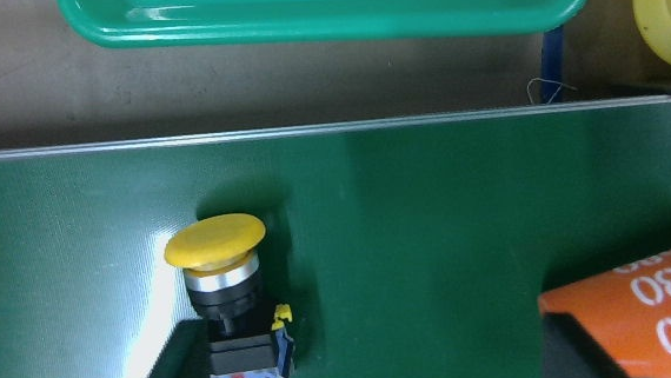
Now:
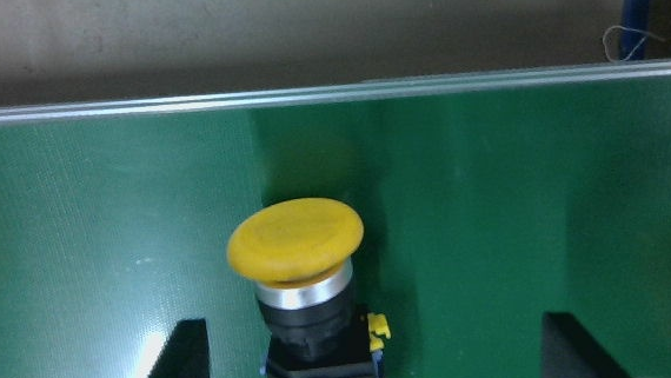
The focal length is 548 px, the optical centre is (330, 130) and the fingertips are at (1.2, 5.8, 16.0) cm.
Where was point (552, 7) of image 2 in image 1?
[485, 65]
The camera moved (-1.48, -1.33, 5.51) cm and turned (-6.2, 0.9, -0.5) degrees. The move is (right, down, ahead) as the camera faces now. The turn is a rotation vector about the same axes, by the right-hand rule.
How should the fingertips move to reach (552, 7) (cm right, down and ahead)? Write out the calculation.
In image 1: (485, 65)
Lens distortion: small
Corrected for the turn = (485, 65) rotated by (6.2, -0.9, 0.5) degrees = (479, 6)
Shift in x = 479 - 552 = -73 px
Pixels from centre = 479 - 330 = 149 px
Depth = (focal length * move right - pixels from centre * move ahead) / shift = (548 * (-1.48) - 149 * 5.51) / (-73) = (-811.04 - 820.99) / (-73) = -1632.03 / (-73) = 22.4 cm
Right of the camera = (x - centre x) * depth / focal length = (552 - 330) * 22.4 / 548 = 9.1 cm
Down from the camera = (y - centre y) * depth / focal length = (7 - 130) * 22.4 / 548 = -5.0 cm
From the fingertips = (right, down, depth) - fingertips = (9.1, -5.0, 22.4) - (1.2, 5.8, 16.0) = (7.9, -10.8, 6.4) cm
Would the fingertips close on that exact spot? no
